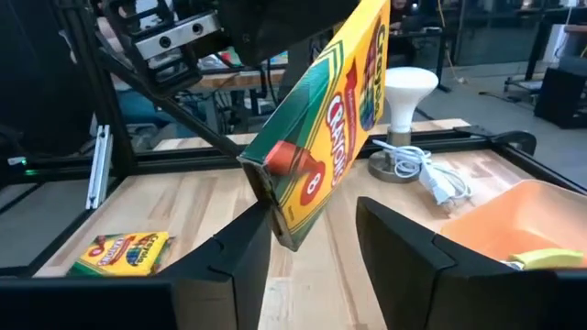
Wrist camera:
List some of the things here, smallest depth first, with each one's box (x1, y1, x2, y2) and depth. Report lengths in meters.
yellow banana: [508, 248, 583, 270]; 0.308 m
orange plastic bin: [440, 180, 587, 260]; 0.360 m
white power cord: [373, 140, 472, 204]; 0.432 m
lamp with white bulb: [369, 67, 438, 183]; 0.444 m
silver metal bracket: [85, 125, 113, 210]; 0.507 m

